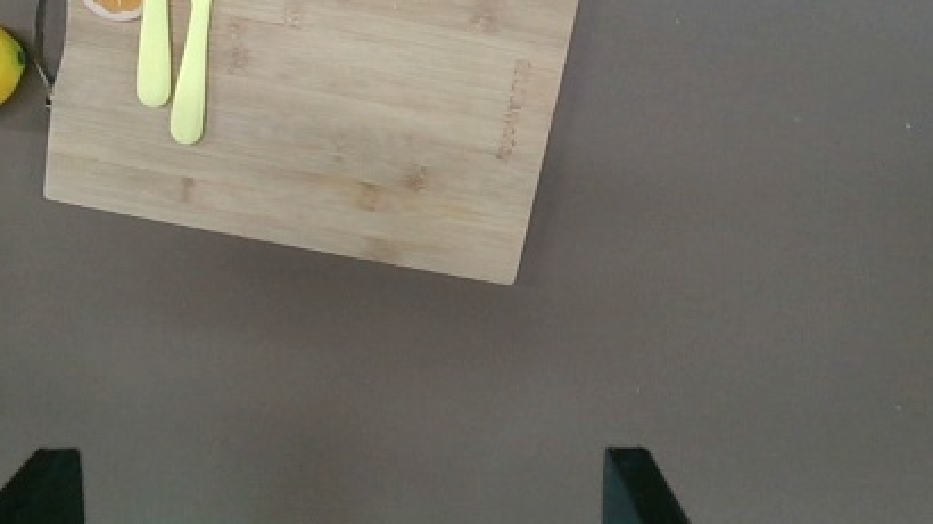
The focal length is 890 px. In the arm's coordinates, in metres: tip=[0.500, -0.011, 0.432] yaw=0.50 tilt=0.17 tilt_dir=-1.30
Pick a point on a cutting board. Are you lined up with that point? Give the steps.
Cutting board: at (390, 33)
Going straight down, the gripper lands at: (409, 64)
Error right in the picture ≈ -0.013 m
Error up in the picture ≈ 0.021 m
Picture right, in the arm's axes = (cos(yaw), sin(yaw)) = (cos(0.50), sin(0.50)) = (0.878, 0.479)
Picture up, in the arm's axes = (-sin(yaw), cos(yaw)) = (-0.479, 0.878)
Move = error right × picture right + error up × picture up = -0.013 × (0.878, 0.479) + 0.021 × (-0.479, 0.878) = (-0.021, 0.012) m
Target = tip + move = (0.500, -0.011) + (-0.021, 0.012) = (0.479, 0.001) m
Length of the move = √((-0.021)² + 0.012²) = 0.024 m
Lined up (within 0.02 m)? 0.024 ≥ 0.02, so no
